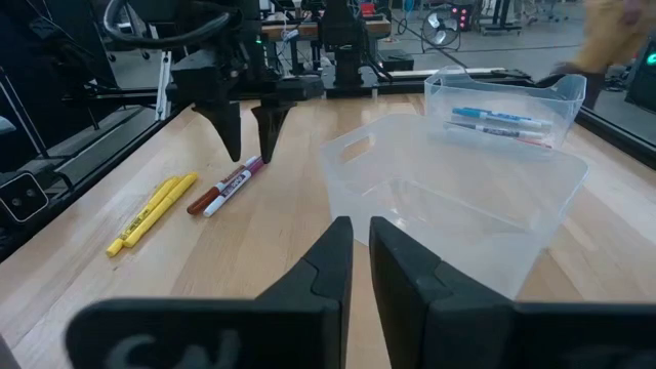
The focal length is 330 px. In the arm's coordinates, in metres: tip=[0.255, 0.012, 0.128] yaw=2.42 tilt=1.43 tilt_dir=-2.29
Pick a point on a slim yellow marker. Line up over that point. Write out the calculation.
Slim yellow marker: pixel (167, 186)
Where the gripper would land: below the image
Offset right in the image ≈ -0.213 m
Offset up in the image ≈ 0.268 m
Image right, in the arm's axes = (cos(yaw), sin(yaw)) = (cos(2.42), sin(2.42)) = (-0.751, 0.661)
Image up, in the arm's axes = (-sin(yaw), cos(yaw)) = (-0.661, -0.751)
Move = offset right × image right + offset up × image up = -0.213 × (-0.751, 0.661) + 0.268 × (-0.661, -0.751) = (-0.017, -0.342) m
Target = tip + move = (0.255, 0.012) + (-0.017, -0.342) = (0.238, -0.330) m
Distance to move = √((-0.017)² + (-0.342)²) = 0.342 m
Lined up already (within 0.02 m)? 0.342 ≥ 0.02, so no
